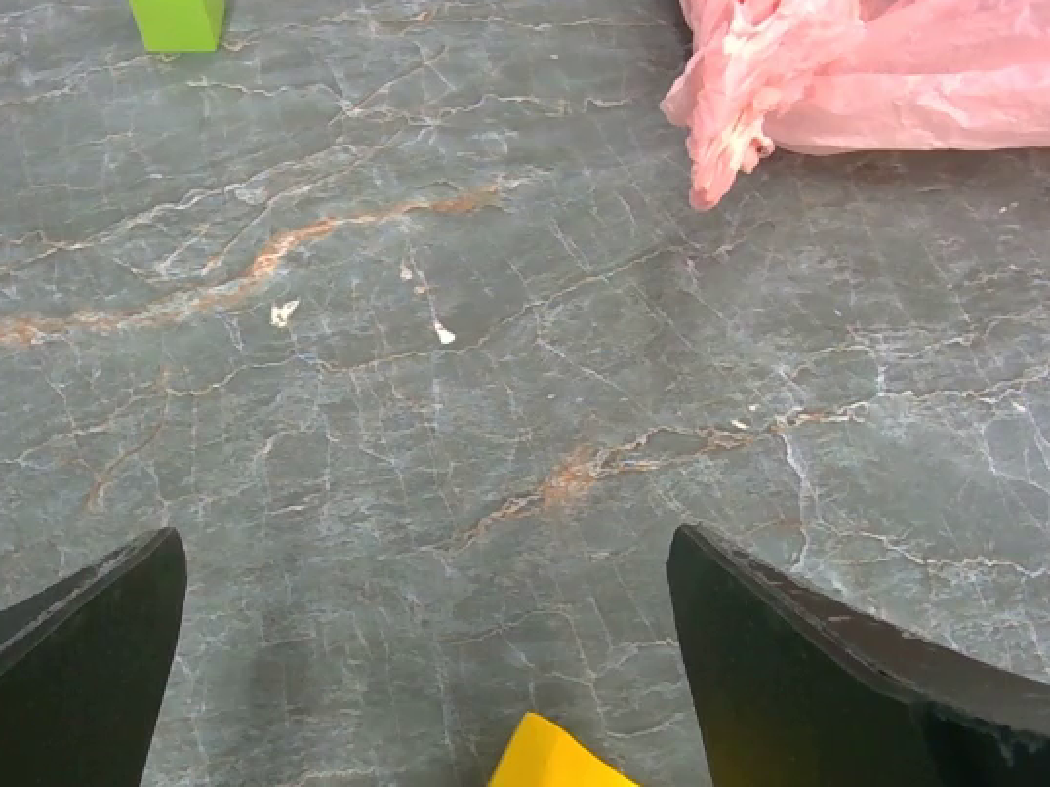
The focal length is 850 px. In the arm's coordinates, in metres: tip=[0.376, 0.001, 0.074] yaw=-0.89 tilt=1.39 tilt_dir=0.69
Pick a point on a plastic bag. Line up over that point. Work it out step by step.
Plastic bag: pixel (830, 86)
Going straight down, the gripper lands at: (435, 648)
Gap right in the picture ≈ 0.111 m
Gap up in the picture ≈ 0.147 m
Picture right, in the arm's axes = (cos(yaw), sin(yaw)) = (cos(-0.89), sin(-0.89)) = (0.629, -0.777)
Picture up, in the arm's axes = (-sin(yaw), cos(yaw)) = (0.777, 0.629)
Move = gap right × picture right + gap up × picture up = 0.111 × (0.629, -0.777) + 0.147 × (0.777, 0.629) = (0.184, 0.006) m
Target = tip + move = (0.376, 0.001) + (0.184, 0.006) = (0.560, 0.007) m
Distance to move = √(0.184² + 0.006²) = 0.184 m
Lined up to begin with (within 0.02 m)? 0.184 ≥ 0.02, so no
